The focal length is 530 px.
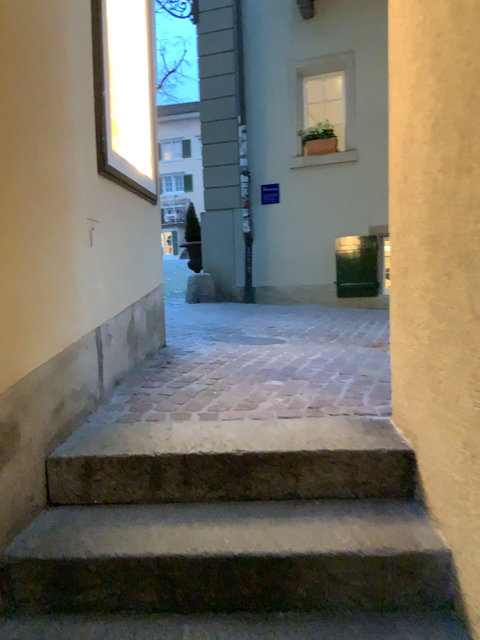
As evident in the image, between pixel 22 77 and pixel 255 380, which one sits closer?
pixel 22 77

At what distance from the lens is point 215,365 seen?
3078 millimetres

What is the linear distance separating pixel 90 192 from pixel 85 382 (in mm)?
837

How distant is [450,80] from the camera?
130 cm

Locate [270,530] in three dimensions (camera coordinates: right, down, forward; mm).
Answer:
(92, 644, 1576)

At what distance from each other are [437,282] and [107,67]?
2.01 m

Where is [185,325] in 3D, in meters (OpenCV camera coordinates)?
(-0.47, 0.11, 4.67)

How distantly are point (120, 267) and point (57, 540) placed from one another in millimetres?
1560

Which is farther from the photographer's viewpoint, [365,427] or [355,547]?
[365,427]

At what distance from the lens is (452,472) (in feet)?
4.57

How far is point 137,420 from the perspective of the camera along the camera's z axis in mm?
2172

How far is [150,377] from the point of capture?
9.26 feet

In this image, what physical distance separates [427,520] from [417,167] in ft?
3.44

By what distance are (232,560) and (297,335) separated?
2.92m

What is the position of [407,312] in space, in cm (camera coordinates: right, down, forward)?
(55, 0, 173)

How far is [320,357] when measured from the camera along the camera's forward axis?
129 inches

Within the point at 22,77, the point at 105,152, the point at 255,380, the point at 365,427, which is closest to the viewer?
the point at 22,77

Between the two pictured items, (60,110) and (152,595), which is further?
(60,110)

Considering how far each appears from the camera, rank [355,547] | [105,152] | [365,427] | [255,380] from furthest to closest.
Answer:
[255,380], [105,152], [365,427], [355,547]

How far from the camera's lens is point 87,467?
1842mm

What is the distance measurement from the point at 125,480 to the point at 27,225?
0.92 metres

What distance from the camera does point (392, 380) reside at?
1968 mm

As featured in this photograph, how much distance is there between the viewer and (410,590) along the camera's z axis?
146cm
